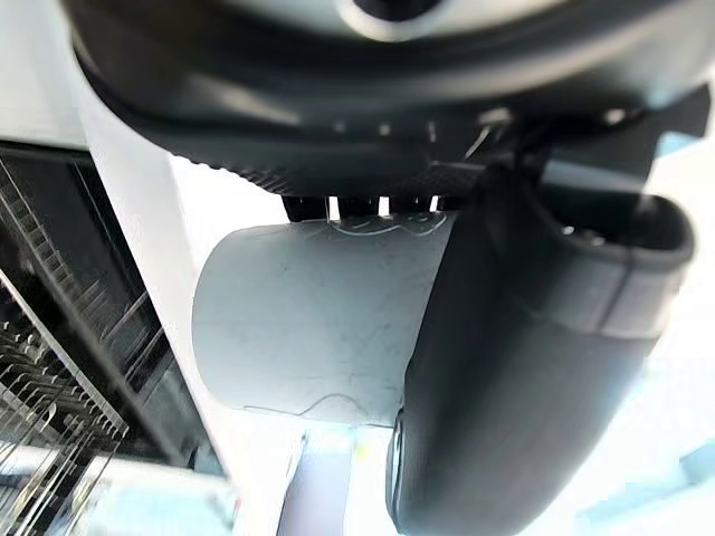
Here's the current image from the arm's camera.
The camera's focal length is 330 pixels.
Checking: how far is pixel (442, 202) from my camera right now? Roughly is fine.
Approximately 4 inches.
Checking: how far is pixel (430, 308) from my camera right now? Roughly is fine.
Approximately 3 inches.
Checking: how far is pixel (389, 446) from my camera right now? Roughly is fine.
Approximately 3 inches.
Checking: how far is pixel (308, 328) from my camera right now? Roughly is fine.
Approximately 3 inches.
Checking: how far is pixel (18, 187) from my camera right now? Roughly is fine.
Approximately 10 inches.
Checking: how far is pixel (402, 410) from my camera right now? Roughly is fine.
Approximately 3 inches.
